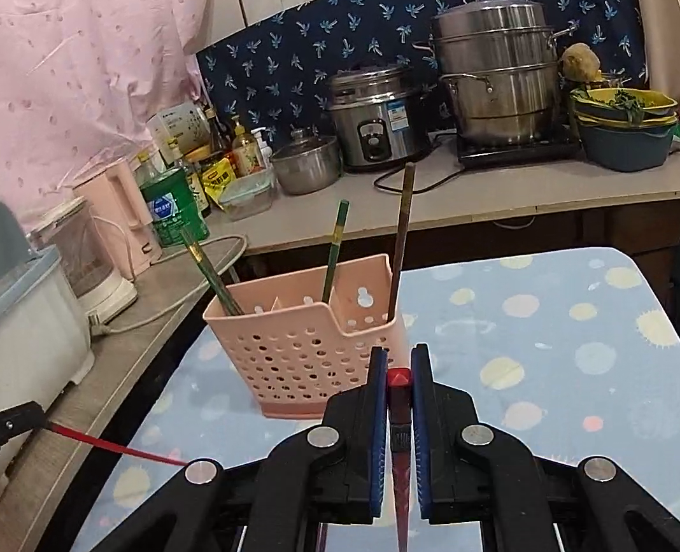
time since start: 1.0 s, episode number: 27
Please give distance of the dotted tablecloth at pixel <558, 344> from pixel <456, 235>.
15.9 inches.
whether pixel <132, 11> is farther from the viewer than the dotted tablecloth at pixel <558, 344>
Yes.
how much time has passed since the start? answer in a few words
1.0 s
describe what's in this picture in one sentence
a black gripper holds a thin dark stick with a red end in front of a pink holder with three sticks in it on a spotted light blue tablecloth, with pots and bottles on a counter behind.
Compute the depth of pixel <456, 235> in camera coordinates.
29.6 inches.
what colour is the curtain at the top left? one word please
pink
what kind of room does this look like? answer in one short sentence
it looks like a kitchen.
